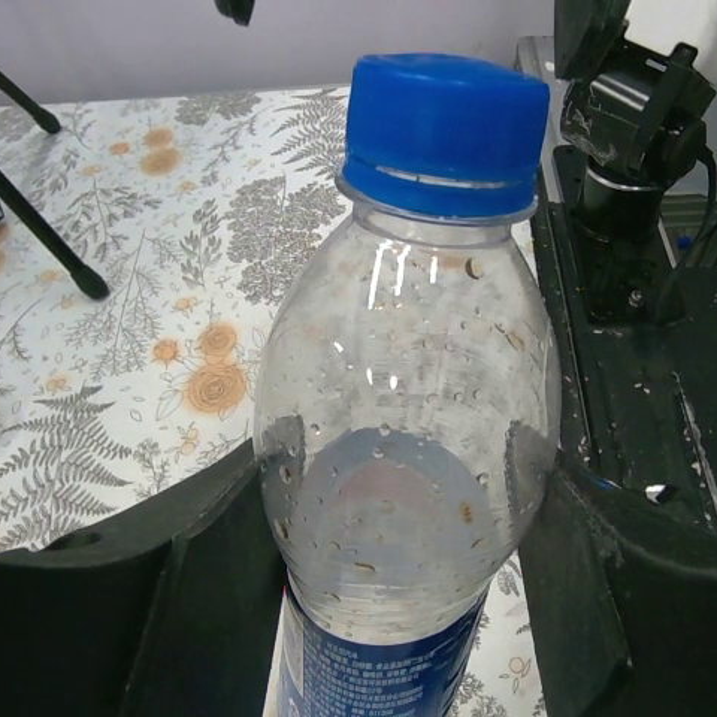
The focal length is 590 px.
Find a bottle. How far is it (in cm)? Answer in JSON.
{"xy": [408, 410], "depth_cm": 9.2}
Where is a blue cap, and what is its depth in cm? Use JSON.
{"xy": [444, 127], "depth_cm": 7.6}
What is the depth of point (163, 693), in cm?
7.2
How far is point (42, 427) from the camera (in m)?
0.403
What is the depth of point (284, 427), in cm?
10.1
